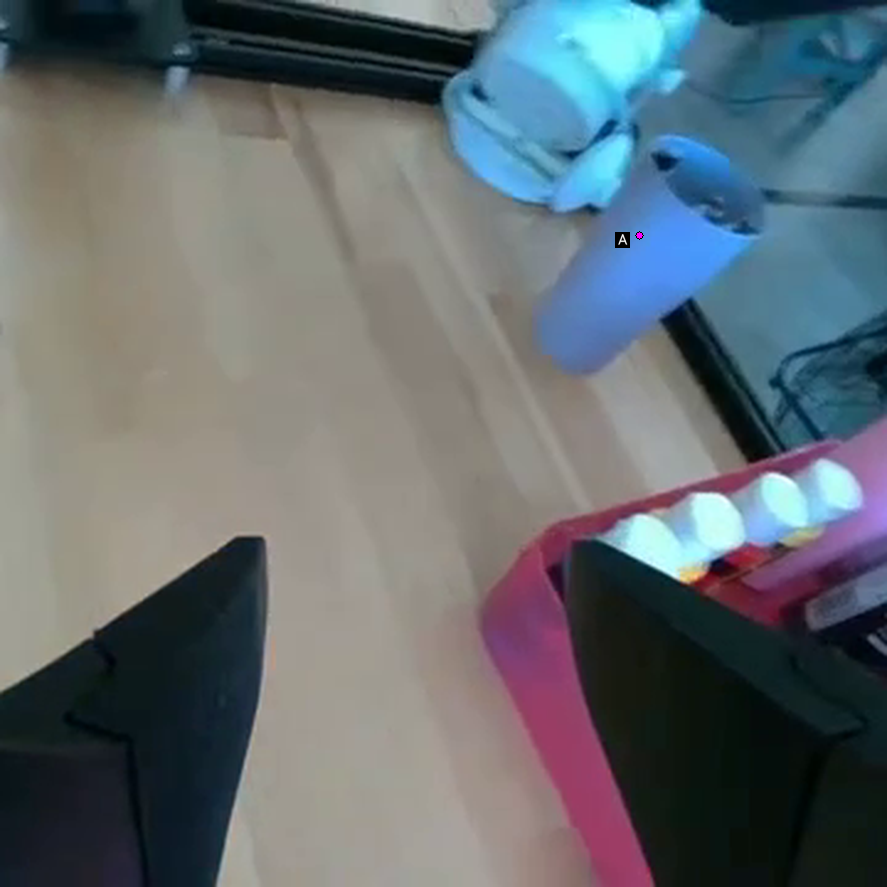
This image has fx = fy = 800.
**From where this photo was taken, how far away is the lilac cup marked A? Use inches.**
16.7 inches

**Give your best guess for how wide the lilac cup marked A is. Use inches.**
2.6 inches

